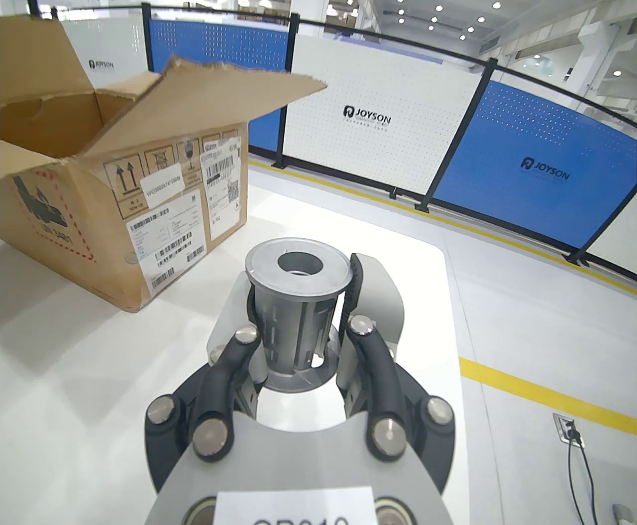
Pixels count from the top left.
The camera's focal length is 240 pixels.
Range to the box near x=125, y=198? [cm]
19.7 centimetres
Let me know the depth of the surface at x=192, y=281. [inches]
11.8 inches
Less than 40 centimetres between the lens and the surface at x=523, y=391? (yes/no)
no
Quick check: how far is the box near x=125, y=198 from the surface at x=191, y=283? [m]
0.131 metres
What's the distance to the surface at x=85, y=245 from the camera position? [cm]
20.2 centimetres
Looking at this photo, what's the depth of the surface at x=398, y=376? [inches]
3.1 inches
